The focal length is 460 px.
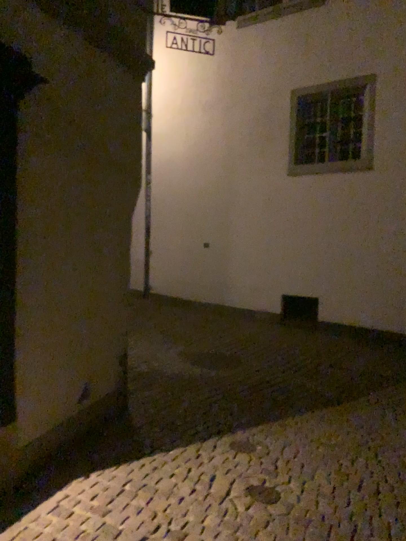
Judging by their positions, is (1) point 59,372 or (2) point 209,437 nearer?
(1) point 59,372

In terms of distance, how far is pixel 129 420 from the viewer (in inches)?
140

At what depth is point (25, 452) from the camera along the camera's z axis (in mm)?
2717

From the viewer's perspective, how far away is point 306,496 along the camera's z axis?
2.68 meters

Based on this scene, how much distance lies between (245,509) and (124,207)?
7.56 feet

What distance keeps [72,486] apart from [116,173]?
7.21 ft

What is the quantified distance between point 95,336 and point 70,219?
918mm

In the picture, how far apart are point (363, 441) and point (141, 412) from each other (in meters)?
1.74

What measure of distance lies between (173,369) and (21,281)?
247 cm

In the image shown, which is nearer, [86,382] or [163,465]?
[163,465]

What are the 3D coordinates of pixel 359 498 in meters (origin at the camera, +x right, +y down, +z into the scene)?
(0.93, 1.39, 2.70)

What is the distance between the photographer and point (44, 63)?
8.83 feet

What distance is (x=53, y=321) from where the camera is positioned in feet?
9.56

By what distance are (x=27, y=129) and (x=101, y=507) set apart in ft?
7.06

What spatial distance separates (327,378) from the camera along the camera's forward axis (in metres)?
4.78

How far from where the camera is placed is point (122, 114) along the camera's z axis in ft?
11.7

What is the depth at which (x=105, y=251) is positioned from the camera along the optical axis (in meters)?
3.50

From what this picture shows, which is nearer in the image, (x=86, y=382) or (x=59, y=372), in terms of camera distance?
(x=59, y=372)

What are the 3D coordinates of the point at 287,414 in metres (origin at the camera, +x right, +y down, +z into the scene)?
(0.72, 1.27, 3.87)

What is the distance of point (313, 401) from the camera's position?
4184 millimetres

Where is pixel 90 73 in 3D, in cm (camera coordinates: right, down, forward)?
(-77, -133, 317)
